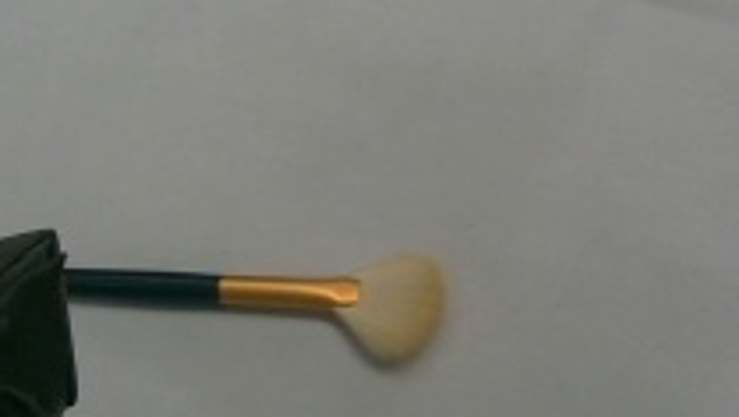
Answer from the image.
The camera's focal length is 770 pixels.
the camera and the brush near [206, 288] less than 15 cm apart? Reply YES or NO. NO
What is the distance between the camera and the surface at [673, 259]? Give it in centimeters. It's 19.7 cm away.
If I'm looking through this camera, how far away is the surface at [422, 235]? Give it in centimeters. 20.5 cm.
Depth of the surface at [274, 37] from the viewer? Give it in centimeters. Looks like 24.5 cm.
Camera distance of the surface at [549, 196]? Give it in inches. Approximately 8.2 in.
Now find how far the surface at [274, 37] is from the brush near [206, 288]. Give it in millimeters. About 90 mm apart.
